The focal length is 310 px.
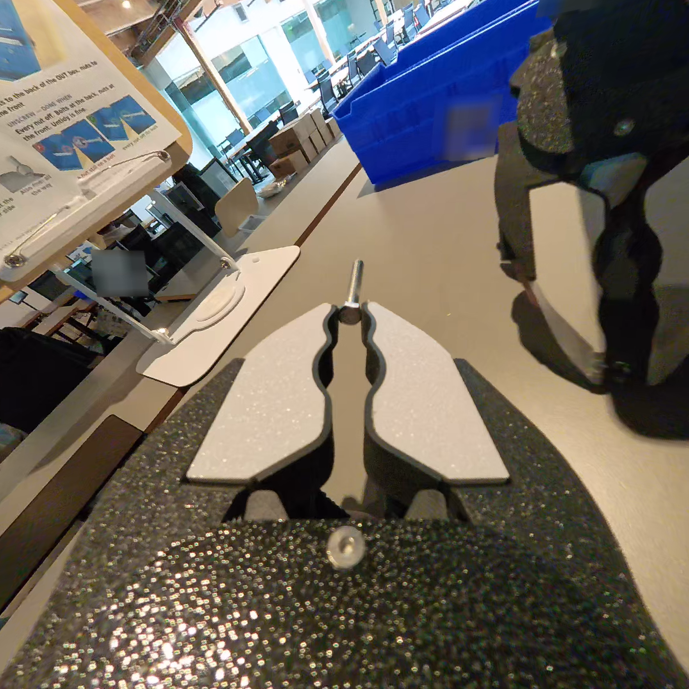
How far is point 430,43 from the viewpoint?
44.2cm

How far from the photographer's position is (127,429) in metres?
0.323

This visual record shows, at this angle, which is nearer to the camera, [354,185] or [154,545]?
[154,545]

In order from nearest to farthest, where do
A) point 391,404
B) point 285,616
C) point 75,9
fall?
1. point 285,616
2. point 391,404
3. point 75,9

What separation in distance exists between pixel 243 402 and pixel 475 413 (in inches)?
2.32

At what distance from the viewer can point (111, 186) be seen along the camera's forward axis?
1.080 feet

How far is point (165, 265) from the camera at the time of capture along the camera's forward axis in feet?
8.712

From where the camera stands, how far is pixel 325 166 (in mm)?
633

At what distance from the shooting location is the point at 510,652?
4.1 cm

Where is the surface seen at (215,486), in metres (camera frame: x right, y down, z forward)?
(-0.026, 0.028, 0.064)

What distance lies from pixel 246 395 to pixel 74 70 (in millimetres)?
472

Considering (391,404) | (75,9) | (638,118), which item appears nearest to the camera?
(391,404)

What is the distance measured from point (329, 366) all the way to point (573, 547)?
0.072 metres

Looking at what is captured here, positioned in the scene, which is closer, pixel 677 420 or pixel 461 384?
pixel 461 384

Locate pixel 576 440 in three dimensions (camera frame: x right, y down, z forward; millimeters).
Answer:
(101, 41, 137)

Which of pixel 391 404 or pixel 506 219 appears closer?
pixel 391 404

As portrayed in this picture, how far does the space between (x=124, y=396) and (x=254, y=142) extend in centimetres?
310.0

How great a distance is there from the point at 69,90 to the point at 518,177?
1.497 ft

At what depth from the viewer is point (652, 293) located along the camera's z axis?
121mm

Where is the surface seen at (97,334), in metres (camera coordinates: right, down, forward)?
(-2.761, -0.119, 3.576)

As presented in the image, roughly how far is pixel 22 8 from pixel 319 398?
0.521m

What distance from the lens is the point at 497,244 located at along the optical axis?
0.236 m

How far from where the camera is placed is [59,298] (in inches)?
183.83
